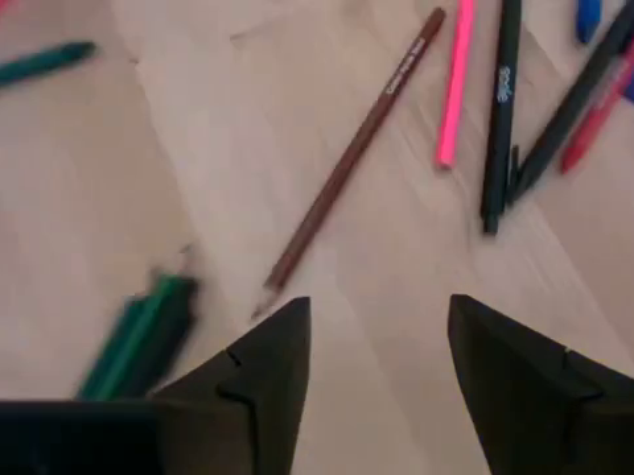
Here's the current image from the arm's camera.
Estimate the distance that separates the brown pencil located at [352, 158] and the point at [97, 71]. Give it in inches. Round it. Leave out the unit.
5
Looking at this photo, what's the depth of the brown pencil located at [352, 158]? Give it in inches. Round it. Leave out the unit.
7
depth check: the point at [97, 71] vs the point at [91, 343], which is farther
point at [97, 71]
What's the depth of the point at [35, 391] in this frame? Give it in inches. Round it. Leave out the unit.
7
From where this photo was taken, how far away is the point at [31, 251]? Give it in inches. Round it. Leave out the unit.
7
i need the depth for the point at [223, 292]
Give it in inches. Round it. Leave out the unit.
7
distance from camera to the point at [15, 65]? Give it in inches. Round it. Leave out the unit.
8
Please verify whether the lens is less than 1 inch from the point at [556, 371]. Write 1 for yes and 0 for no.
0
